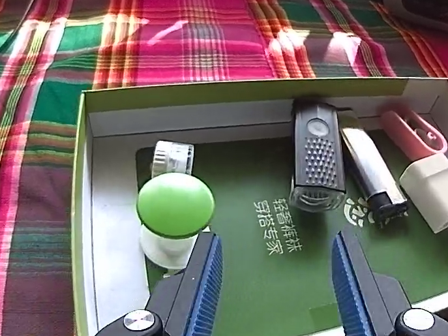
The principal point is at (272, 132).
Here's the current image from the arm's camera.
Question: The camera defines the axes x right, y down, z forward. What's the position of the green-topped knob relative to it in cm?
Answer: (-4.1, 2.7, 16.5)

